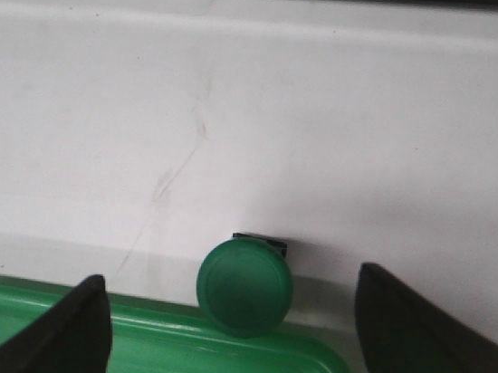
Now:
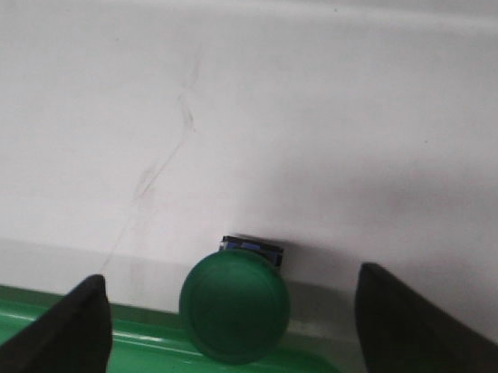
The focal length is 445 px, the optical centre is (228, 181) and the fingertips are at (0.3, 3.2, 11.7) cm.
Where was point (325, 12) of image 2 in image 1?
[325, 33]
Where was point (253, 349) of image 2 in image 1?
[260, 324]
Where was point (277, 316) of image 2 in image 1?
[282, 295]
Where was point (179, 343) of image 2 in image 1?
[193, 329]
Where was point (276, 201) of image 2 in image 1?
[281, 203]
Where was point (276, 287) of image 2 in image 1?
[281, 270]
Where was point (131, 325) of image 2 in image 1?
[149, 313]
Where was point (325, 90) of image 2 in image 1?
[326, 105]
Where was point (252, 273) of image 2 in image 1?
[260, 257]
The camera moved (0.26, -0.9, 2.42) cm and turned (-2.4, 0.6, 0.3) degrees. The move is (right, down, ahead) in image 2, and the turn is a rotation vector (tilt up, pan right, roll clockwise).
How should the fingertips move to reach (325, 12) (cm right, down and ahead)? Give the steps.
Match in image 1: (325, 33)
Lens distortion: small
With the camera's turn undone = (325, 33) rotated by (2.4, -0.6, -0.3) degrees = (321, 12)
Shift in x = 321 - 325 = -4 px, too small to triangulate
Depth ≈ 24.0 cm
Right of the camera = (x - centre x) * depth / focal length = (325 - 228) * 24.0 / 445 = 5.2 cm
Down from the camera = (y - centre y) * depth / focal length = (12 - 181) * 24.0 / 445 = -9.1 cm
From the fingertips = (right, down, depth) - fingertips = (5.2, -9.1, 24.0) - (0.3, 3.2, 11.7) = (4.9, -12.3, 12.3) cm
Between the fingers? no
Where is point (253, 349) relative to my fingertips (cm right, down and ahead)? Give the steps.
Match in image 1: (260, 324)
Lens distortion: small
With the camera's turn undone = (260, 324) rotated by (2.4, -0.6, -0.3) degrees = (256, 303)
Shift in y = 303 - 349 = -46 px
Pixels from centre = 303 - 181 = 122 px
Depth = (focal length * move down - pixels from centre * move ahead) / shift = (445 * (-0.9) - 122 * 2.42) / (-46) = (-400.5 - 295.24) / (-46) = -695.74 / (-46) = 15.1 cm
Right of the camera = (x - centre x) * depth / focal length = (253 - 228) * 15.1 / 445 = 0.8 cm
Down from the camera = (y - centre y) * depth / focal length = (349 - 181) * 15.1 / 445 = 5.7 cm
From the fingertips = (right, down, depth) - fingertips = (0.8, 5.7, 15.1) - (0.3, 3.2, 11.7) = (0.5, 2.5, 3.4) cm
Between the fingers? no
